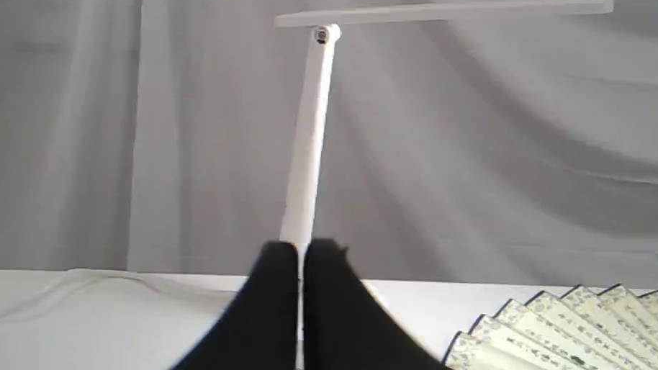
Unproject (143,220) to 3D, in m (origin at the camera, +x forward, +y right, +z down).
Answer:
(1.502, -0.432, 0.083)

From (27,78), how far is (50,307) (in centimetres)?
87.1

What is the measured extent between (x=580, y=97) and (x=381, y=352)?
5.620 feet

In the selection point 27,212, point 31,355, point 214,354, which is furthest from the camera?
point 27,212

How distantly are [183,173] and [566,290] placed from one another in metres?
0.921

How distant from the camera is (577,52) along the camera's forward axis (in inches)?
64.15

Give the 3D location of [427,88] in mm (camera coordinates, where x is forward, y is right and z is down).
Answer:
(1635, 247, -242)

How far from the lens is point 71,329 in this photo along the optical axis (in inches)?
26.04

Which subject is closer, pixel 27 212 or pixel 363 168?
pixel 27 212

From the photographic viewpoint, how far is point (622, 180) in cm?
173.3

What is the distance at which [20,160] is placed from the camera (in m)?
1.414

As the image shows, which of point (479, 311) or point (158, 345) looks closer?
point (158, 345)

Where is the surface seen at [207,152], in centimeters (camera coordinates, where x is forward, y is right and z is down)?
(149.4, -28.2, -7.4)

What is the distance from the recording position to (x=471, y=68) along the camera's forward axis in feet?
5.298

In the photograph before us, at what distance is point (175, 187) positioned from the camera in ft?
4.913

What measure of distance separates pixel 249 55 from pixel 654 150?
1054 mm

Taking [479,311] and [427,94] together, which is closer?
[479,311]

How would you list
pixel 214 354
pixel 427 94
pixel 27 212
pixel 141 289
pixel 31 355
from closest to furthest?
pixel 214 354
pixel 31 355
pixel 141 289
pixel 27 212
pixel 427 94

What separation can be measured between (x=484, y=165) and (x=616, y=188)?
13.39 inches

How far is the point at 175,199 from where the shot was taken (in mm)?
1504

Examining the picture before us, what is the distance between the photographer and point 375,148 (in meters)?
1.646

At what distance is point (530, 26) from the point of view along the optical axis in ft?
5.234

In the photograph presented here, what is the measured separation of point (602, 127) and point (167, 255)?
1.125 metres
